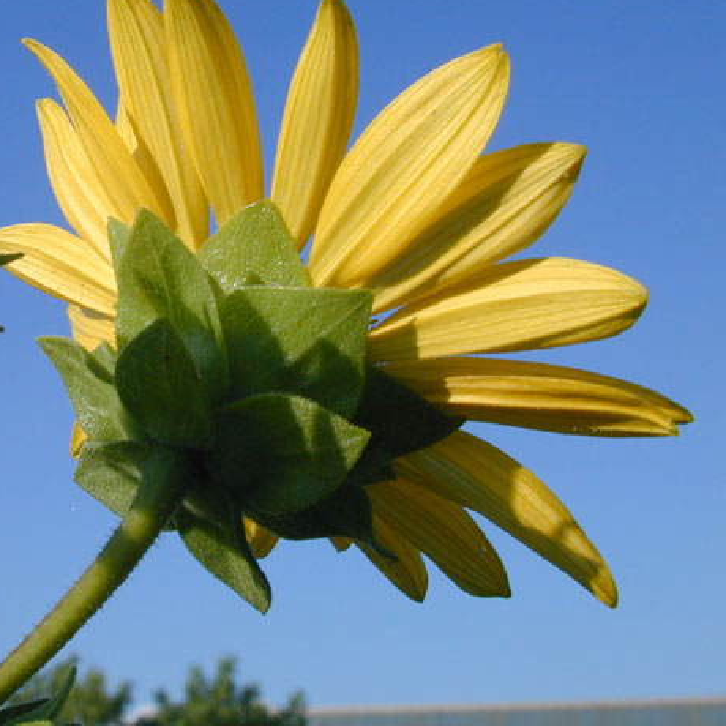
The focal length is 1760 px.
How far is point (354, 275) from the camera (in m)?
0.163
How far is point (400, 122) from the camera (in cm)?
16.8
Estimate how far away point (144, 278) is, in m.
0.147
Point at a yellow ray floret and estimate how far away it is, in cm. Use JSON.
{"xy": [542, 398], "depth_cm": 16.1}
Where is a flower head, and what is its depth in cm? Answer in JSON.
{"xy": [362, 242], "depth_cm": 16.5}
